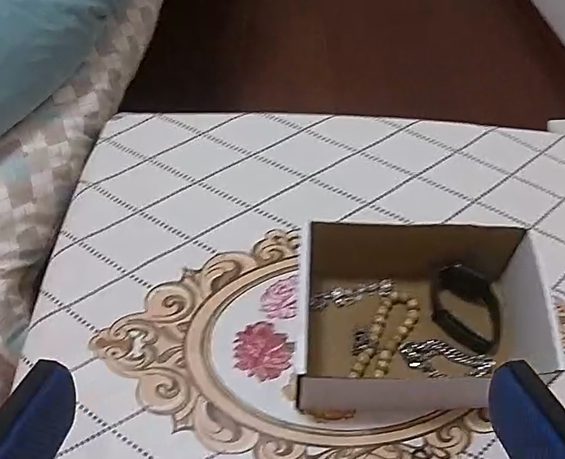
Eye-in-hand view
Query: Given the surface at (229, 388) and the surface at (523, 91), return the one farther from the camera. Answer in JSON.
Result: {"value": "surface at (523, 91)"}
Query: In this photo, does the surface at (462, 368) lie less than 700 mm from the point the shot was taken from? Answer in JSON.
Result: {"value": true}
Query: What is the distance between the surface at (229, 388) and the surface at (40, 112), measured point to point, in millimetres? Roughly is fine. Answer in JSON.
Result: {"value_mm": 381}
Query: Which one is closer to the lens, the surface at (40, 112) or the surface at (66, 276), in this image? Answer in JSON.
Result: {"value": "surface at (66, 276)"}
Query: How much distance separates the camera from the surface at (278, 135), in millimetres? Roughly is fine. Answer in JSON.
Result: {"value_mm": 521}
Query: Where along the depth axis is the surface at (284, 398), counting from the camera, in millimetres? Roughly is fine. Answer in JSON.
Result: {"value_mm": 356}
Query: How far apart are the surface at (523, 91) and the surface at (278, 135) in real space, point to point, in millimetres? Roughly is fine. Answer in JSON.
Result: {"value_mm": 1077}
